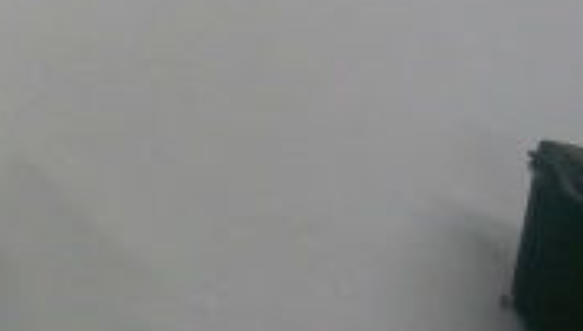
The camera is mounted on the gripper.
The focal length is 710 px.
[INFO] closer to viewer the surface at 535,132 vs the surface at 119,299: surface at 119,299
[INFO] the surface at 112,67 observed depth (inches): 4.5
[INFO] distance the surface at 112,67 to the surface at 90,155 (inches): 0.7
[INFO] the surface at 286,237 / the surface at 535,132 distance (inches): 1.8
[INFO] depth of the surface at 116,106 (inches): 4.4
